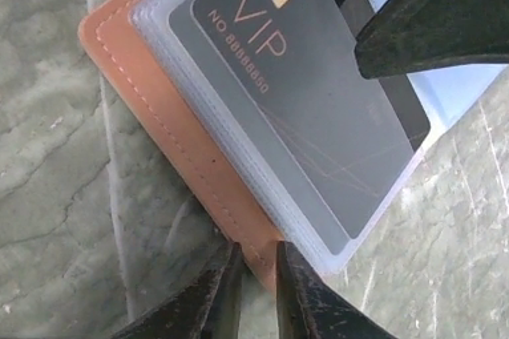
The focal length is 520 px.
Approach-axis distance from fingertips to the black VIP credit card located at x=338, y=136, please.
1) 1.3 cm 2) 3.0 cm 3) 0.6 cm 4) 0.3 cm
2

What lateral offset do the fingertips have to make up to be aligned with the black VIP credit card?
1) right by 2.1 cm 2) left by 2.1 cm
1

